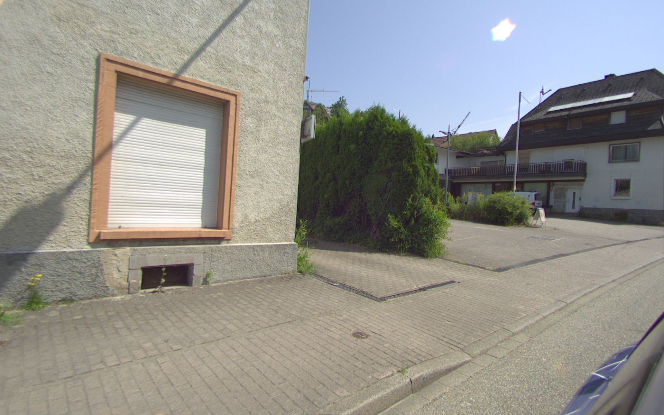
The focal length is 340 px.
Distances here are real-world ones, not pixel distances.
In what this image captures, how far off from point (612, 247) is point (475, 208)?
836 centimetres

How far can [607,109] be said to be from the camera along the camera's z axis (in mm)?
28303

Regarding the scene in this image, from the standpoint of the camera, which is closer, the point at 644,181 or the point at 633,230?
the point at 633,230

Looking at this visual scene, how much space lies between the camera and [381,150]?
31.1ft

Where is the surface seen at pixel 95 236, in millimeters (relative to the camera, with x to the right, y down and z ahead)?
(-2851, 394, 4229)

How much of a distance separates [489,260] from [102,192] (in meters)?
7.85

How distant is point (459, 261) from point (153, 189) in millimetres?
6459

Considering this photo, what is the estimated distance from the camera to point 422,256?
828cm

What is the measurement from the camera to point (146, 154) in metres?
4.79

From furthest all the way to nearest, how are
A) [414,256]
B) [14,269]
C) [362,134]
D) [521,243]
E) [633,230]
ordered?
[633,230] → [521,243] → [362,134] → [414,256] → [14,269]

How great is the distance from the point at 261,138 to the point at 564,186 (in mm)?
32803

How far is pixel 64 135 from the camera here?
13.2ft

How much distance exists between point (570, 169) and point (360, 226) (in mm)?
28323

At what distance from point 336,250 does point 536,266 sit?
455 centimetres

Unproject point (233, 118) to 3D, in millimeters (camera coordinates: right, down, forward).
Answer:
(-1472, -1279, 5376)

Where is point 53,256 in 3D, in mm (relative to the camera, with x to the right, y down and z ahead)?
(-3140, 589, 3934)

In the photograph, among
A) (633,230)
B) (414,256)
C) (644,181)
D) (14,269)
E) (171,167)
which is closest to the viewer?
(14,269)

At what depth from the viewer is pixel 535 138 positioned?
32.1 metres

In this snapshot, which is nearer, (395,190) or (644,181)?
(395,190)

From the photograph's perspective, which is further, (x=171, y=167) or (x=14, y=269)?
(x=171, y=167)

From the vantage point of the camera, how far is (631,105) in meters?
27.0

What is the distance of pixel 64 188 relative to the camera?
158 inches

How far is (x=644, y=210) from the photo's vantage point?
25689 millimetres
